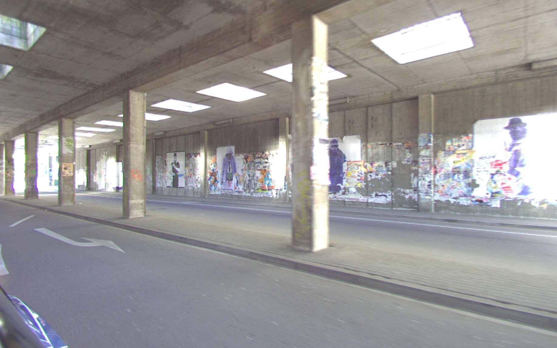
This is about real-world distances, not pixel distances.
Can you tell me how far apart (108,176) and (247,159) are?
2074 centimetres

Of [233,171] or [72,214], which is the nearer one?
[72,214]

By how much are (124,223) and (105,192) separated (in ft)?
87.0

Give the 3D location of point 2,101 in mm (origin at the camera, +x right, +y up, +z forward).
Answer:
(-12429, 3176, 13580)

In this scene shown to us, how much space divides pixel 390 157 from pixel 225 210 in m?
7.61

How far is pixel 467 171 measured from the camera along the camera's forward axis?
10961 mm

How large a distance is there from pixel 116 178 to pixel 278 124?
20800 millimetres

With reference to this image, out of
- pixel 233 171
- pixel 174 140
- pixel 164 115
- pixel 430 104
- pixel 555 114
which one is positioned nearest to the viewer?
pixel 555 114

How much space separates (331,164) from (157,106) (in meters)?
12.3

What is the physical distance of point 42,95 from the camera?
12.5m

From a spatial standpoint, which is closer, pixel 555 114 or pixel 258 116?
pixel 555 114

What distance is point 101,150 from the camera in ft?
107

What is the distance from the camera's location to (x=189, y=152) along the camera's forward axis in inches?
871

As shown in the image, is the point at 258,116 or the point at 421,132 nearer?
the point at 421,132

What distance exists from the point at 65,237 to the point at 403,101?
488 inches

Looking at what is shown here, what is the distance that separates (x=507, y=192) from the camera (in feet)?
33.6

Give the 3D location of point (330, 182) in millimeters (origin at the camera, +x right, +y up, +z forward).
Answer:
(955, -158, 5568)

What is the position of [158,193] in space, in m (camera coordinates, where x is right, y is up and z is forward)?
(-9.92, -1.59, 24.94)

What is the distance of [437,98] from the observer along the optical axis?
11589 mm

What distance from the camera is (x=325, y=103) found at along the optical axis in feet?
18.1

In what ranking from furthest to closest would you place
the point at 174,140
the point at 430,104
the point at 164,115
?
the point at 174,140 → the point at 164,115 → the point at 430,104

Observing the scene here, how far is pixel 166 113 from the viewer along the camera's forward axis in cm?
1624

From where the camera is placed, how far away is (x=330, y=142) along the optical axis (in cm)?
556
